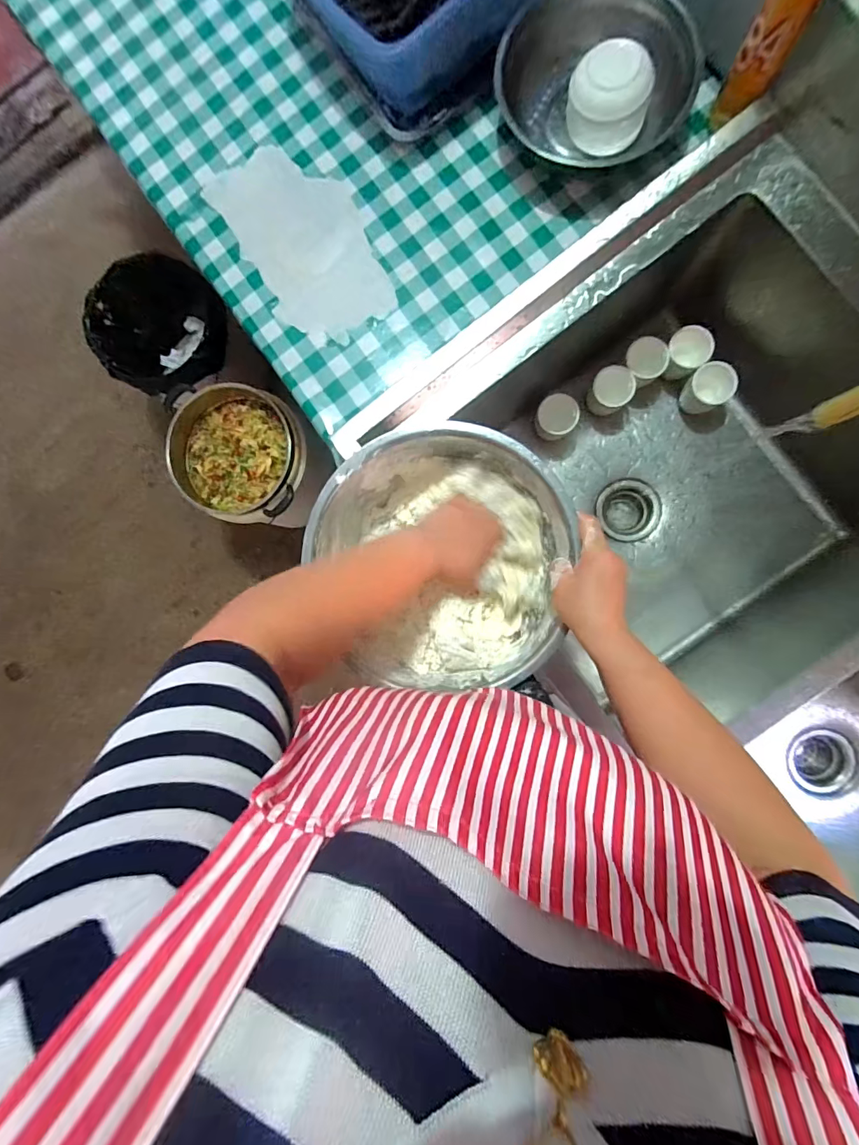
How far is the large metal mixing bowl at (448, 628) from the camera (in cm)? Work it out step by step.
Endpoints: (300, 552), (579, 552)
Real size ≈ 31.3 cm
Apparent size = 579 − 300 = 279 px
Focal length ≈ 450 px
Depth = focal length × real size / apparent size = 450 × 31.3 / 279 = 50.5 cm
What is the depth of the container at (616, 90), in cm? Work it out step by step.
Endpoints: (609, 39), (608, 157)
Real size ≈ 15.0 cm
Apparent size = √((609 − 608)² + (157 − 39)²) = 118 px
Depth = focal length × real size / apparent size = 450 × 15.0 / 118 = 57.2 cm
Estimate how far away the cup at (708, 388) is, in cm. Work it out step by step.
Endpoints: (681, 389), (737, 389)
Real size ≈ 9.3 cm
Apparent size = 737 − 681 = 56 px
Depth = focal length × real size / apparent size = 450 × 9.3 / 56 = 74.7 cm
